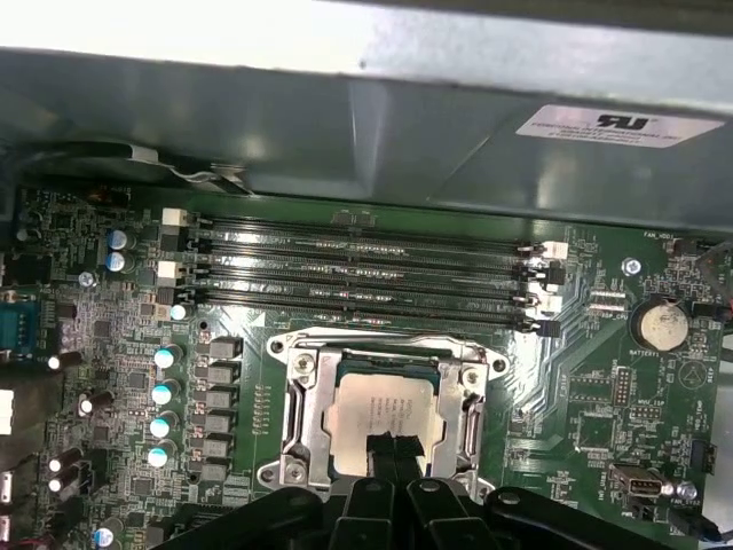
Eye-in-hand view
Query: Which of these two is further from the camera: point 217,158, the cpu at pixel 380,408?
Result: the cpu at pixel 380,408
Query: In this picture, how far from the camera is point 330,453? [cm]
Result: 19.0 cm
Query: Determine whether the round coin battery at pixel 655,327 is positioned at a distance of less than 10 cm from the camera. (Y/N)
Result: N
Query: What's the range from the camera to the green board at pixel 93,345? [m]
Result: 0.194 m
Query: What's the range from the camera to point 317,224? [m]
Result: 0.192 m
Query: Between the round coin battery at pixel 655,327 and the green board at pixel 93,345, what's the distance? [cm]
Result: 24.0 cm
